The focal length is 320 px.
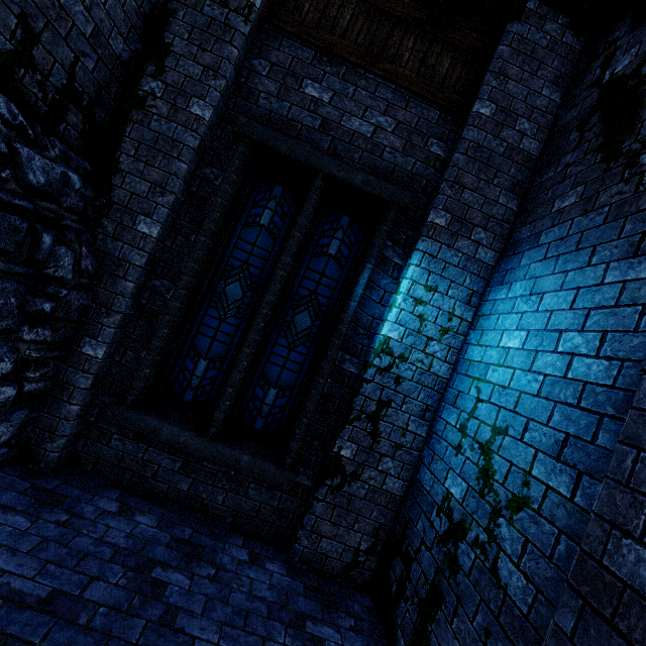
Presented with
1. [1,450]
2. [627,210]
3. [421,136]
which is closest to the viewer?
[627,210]

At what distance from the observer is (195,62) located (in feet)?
12.2

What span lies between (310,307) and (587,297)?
2.93m

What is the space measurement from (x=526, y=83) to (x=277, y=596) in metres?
6.47

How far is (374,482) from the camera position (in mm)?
3797

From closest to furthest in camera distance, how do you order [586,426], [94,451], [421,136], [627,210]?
[586,426]
[627,210]
[94,451]
[421,136]

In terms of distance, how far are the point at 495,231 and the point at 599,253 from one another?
144cm

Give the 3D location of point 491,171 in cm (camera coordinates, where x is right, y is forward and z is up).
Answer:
(206, 396, 186)

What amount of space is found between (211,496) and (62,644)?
72.3 inches

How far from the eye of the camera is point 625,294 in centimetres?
226

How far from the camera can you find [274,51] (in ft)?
13.4

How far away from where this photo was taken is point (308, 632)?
9.70 feet

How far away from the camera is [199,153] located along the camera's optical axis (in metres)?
3.88

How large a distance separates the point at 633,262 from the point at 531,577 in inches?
89.0

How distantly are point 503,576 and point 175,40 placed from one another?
6012 mm

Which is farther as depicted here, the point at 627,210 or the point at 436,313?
the point at 436,313

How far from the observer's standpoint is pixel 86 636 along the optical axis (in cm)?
223

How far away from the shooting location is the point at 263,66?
4.06 meters

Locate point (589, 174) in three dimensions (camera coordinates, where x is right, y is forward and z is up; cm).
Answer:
(259, 313, 144)

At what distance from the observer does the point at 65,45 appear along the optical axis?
298 cm

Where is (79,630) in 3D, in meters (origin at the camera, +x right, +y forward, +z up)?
(-1.70, 2.25, -2.14)

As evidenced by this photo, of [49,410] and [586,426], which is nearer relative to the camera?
[586,426]

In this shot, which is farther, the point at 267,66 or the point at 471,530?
the point at 267,66
